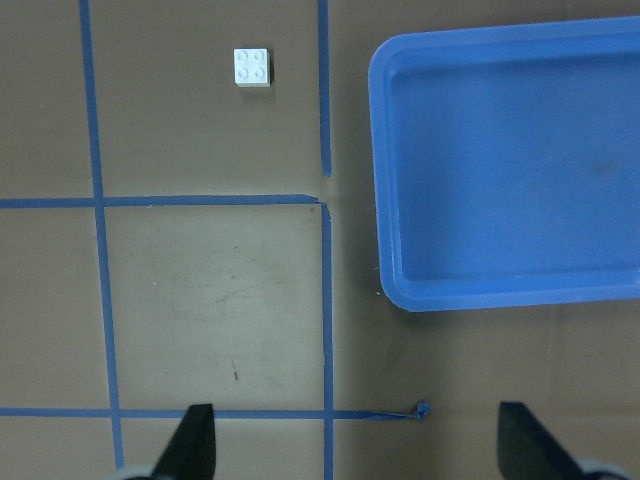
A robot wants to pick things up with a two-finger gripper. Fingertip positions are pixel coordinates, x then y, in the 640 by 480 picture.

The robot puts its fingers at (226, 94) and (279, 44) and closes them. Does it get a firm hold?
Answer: Yes

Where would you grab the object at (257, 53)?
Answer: [[227, 70], [280, 69]]

